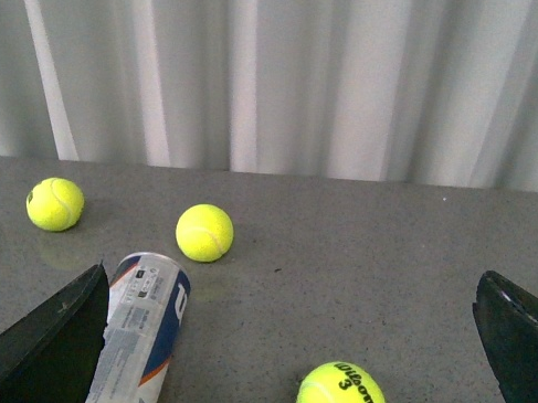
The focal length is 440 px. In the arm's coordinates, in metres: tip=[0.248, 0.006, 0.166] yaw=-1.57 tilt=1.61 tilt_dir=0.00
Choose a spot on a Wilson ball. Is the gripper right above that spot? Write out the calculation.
Wilson ball: at (340, 402)
Where the gripper would land: below the picture
Error right in the picture ~ 0.051 m
Error up in the picture ~ 0.115 m
Picture right, in the arm's axes = (cos(yaw), sin(yaw)) = (cos(-1.57), sin(-1.57)) = (0.001, -1.000)
Picture up, in the arm's axes = (-sin(yaw), cos(yaw)) = (1.000, 0.001)
Move = error right * picture right + error up * picture up = 0.051 * (0.001, -1.000) + 0.115 * (1.000, 0.001) = (0.115, -0.051) m
New position = tip + move = (0.248, 0.006) + (0.115, -0.051) = (0.363, -0.045) m
Length of the move = sqrt(0.115**2 + (-0.051)**2) = 0.126 m
Lined up (within 0.02 m)? 0.126 >= 0.02, so no
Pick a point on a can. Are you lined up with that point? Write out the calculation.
Can: at (140, 342)
Where the gripper would land: below the picture
Error right in the picture ~ -0.094 m
Error up in the picture ~ 0.161 m
Picture right, in the arm's axes = (cos(yaw), sin(yaw)) = (cos(-1.57), sin(-1.57)) = (0.001, -1.000)
Picture up, in the arm's axes = (-sin(yaw), cos(yaw)) = (1.000, 0.001)
Move = error right * picture right + error up * picture up = -0.094 * (0.001, -1.000) + 0.161 * (1.000, 0.001) = (0.161, 0.094) m
New position = tip + move = (0.248, 0.006) + (0.161, 0.094) = (0.409, 0.100) m
Length of the move = sqrt(0.161**2 + 0.094**2) = 0.186 m
Lined up (within 0.02 m)? 0.186 >= 0.02, so no
